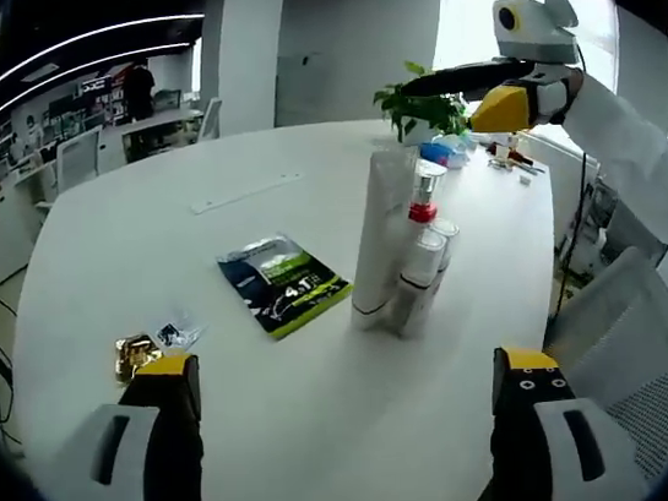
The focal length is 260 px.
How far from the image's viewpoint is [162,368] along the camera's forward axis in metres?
0.080

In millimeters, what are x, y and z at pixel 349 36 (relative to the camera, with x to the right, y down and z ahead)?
(150, -2452, 2226)

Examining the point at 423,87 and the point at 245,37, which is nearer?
the point at 423,87

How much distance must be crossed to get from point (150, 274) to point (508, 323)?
49.5 centimetres

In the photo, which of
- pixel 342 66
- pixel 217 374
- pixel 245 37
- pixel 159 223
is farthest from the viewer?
pixel 342 66

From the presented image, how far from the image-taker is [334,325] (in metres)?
0.276

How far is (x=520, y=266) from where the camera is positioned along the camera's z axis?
0.372 metres

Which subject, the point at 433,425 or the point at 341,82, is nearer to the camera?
the point at 433,425

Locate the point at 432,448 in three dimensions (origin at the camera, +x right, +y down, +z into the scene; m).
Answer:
(0.081, 0.174, 0.163)

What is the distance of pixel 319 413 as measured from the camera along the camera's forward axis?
195 mm

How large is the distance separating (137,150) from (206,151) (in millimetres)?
2646

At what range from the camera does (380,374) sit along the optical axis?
229 millimetres

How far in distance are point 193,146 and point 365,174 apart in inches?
27.04

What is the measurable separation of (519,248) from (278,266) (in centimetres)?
44.6

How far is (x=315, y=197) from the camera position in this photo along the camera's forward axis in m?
0.520

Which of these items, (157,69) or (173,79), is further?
(173,79)

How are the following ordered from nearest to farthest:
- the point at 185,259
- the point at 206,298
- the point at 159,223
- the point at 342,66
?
the point at 206,298 → the point at 185,259 → the point at 159,223 → the point at 342,66

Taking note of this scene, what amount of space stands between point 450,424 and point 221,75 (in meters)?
3.066

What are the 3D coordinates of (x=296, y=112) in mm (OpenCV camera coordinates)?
(-551, -1915, 3223)

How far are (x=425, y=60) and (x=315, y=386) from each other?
2727mm

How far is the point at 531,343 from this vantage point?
0.799ft

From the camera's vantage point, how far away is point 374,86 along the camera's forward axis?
2.373 m

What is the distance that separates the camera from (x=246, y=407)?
0.630 feet
